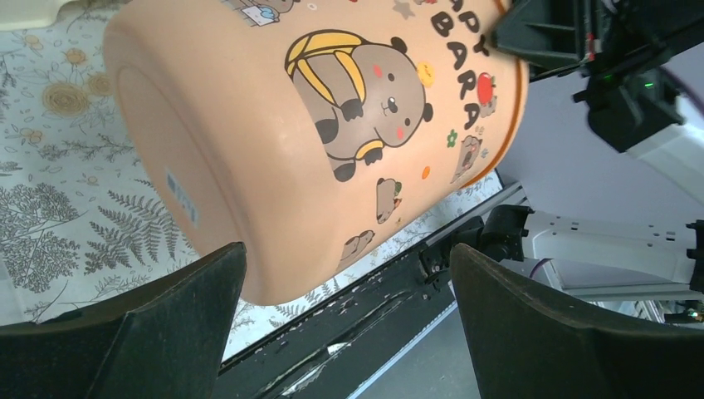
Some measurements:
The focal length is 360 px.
ok so the surface at 234,142 and the surface at 344,255, which one is further away from the camera in this shot
the surface at 344,255
Tell me the distance from the viewpoint to the bucket seen at 274,141.
around 6.1in
Measure the surface at 234,142 to the surface at 344,301, straight line.
around 15.8in
Along the viewing direction, how far away is the surface at 371,330?
around 20.7in
From where this photo was taken, how far away is the surface at 183,332?
around 3.7in
How distant is the bucket seen at 274,141 from the surface at 524,16?
around 8.2in
